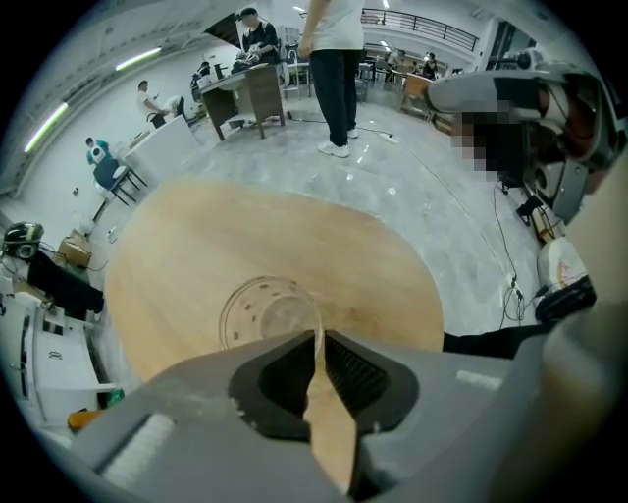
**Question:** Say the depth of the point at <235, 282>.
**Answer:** 209 millimetres.

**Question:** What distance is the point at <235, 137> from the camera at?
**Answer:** 1464 millimetres.

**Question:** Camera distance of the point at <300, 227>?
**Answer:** 247 millimetres.

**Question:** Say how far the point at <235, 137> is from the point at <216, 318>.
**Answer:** 2259 millimetres.

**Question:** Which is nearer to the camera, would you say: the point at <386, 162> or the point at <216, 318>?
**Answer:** The point at <216, 318>.

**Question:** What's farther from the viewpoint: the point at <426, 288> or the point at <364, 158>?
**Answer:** The point at <364, 158>.

